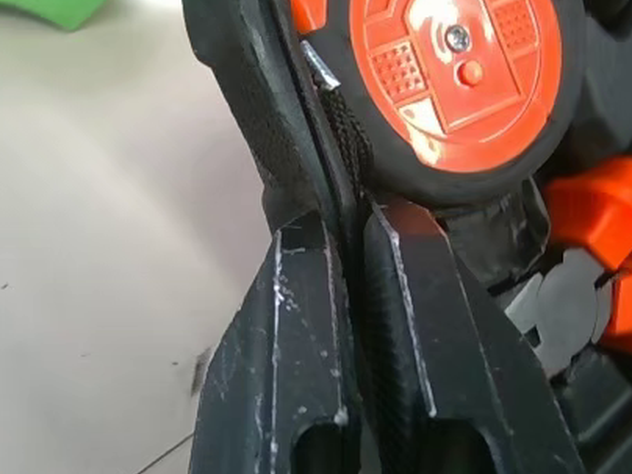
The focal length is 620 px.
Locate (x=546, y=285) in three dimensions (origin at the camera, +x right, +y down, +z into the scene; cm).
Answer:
(4.5, 0.9, 12.4)

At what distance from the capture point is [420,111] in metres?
0.10

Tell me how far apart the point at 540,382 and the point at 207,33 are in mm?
71

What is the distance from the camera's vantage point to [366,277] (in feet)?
0.27

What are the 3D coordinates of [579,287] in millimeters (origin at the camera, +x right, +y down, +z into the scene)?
(54, 10, 129)

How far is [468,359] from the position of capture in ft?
0.21

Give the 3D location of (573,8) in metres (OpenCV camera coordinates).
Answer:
(0.050, -0.044, 0.118)

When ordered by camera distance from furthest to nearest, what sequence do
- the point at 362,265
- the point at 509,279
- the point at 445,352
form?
the point at 509,279 > the point at 362,265 > the point at 445,352

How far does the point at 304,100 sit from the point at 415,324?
4.1 cm

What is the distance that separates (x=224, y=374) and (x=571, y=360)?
90 millimetres

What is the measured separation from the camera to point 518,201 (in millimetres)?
122

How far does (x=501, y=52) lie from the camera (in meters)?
0.11

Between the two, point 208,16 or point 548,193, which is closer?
point 208,16

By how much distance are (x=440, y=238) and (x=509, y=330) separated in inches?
0.64

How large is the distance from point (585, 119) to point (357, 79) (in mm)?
61

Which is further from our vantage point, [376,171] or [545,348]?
[545,348]

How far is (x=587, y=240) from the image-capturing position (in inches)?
5.16

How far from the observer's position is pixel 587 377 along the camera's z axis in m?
0.13

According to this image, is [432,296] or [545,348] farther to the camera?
[545,348]

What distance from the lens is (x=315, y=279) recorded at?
0.07m

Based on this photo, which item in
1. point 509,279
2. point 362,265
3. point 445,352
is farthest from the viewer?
point 509,279

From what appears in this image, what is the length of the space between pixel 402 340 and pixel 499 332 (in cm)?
1.1

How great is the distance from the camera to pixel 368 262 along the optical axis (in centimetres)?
8.2
